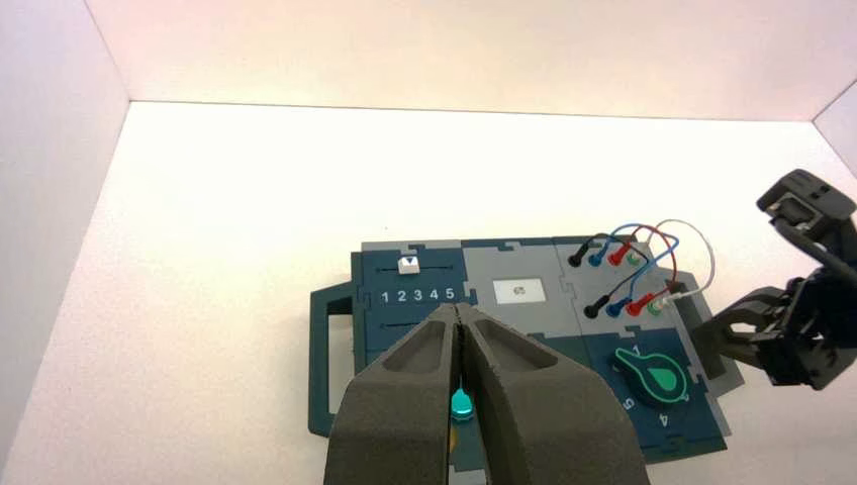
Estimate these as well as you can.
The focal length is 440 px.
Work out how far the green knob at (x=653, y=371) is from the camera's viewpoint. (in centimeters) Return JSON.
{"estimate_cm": 37.3}
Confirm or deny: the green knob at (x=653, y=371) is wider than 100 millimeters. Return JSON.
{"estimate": false}
